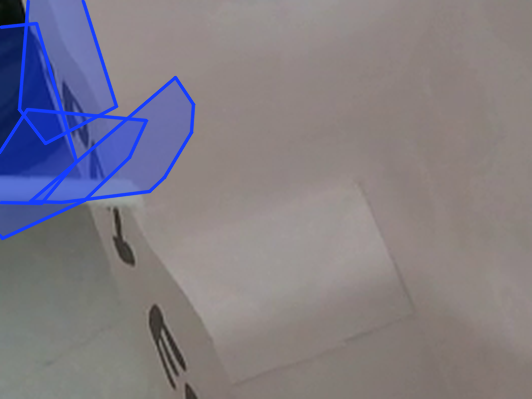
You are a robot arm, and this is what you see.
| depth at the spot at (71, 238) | 390 millimeters. |
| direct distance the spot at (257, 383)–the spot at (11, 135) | 157 millimeters. |
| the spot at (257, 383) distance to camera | 373 millimeters. |
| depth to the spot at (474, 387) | 362 millimeters. |
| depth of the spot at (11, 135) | 349 millimeters. |
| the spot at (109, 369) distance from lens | 371 millimeters. |
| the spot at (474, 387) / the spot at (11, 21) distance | 266 millimeters. |
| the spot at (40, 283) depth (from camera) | 383 millimeters. |
